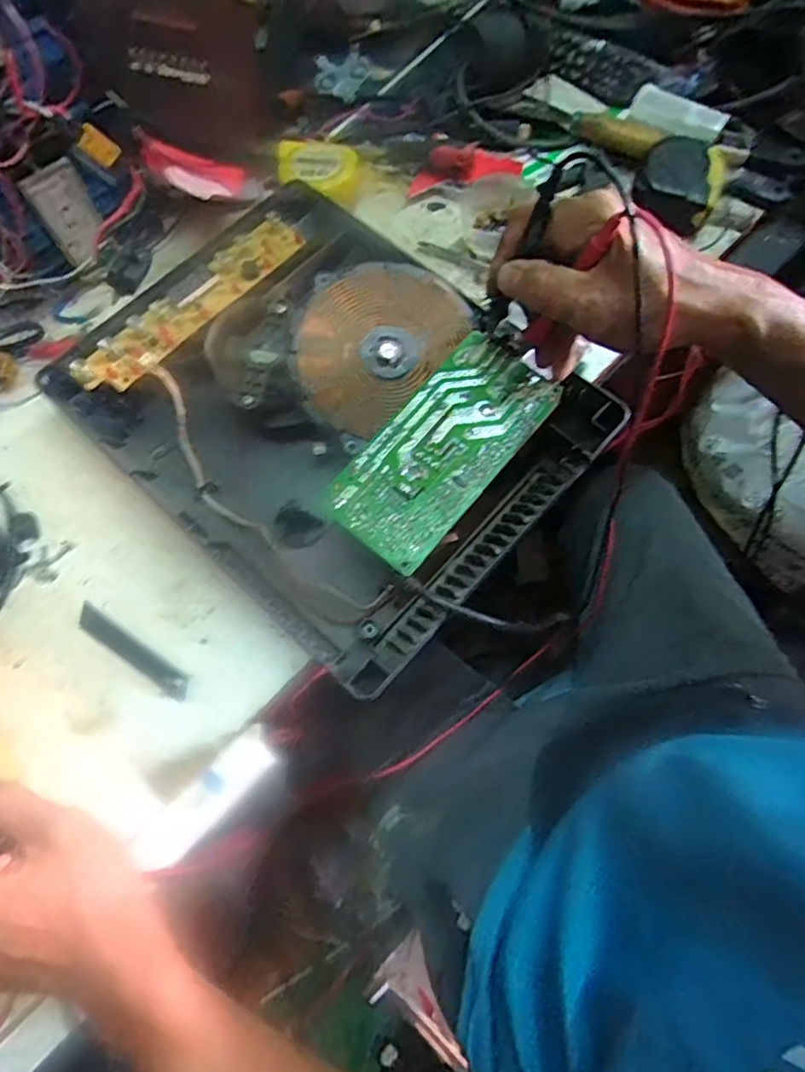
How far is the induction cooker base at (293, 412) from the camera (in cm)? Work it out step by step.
Opposite edges: (151, 285), (478, 608)
Physical span ≈ 33.6 cm
Apparent span = √((478 - 151)² + (608 - 285)²) = 460 px
Focal length ≈ 610 px
Depth = focal length · physical span / apparent span = 610 · 33.6 / 460 = 44.6 cm
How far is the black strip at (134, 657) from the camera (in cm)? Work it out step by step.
Opposite edges: (80, 613), (186, 693)
Physical span ≈ 9.1 cm
Apparent span = √((186 - 80)² + (693 - 613)²) = 133 px
Depth = focal length · physical span / apparent span = 610 · 9.1 / 133 = 41.7 cm
